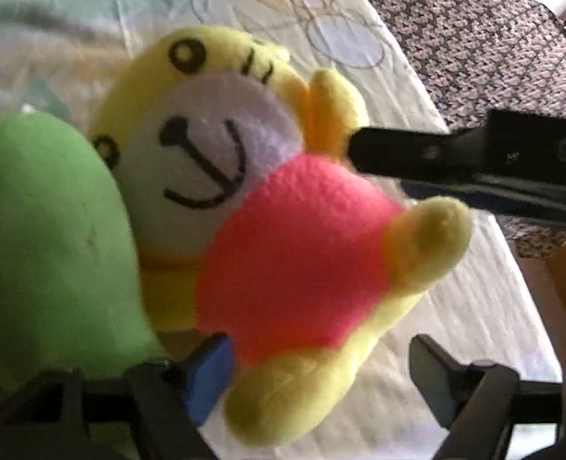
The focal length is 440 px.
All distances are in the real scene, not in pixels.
Euclidean the spot at pixel x=107, y=5–the spot at pixel x=138, y=22 - 3.3 centimetres
closer to camera (the yellow toy @ x=220, y=150 vs the spot at pixel x=463, y=20) - The yellow toy @ x=220, y=150
the spot at pixel x=363, y=162 / the spot at pixel x=61, y=276 distance - 10.7 centimetres
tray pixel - Not visible
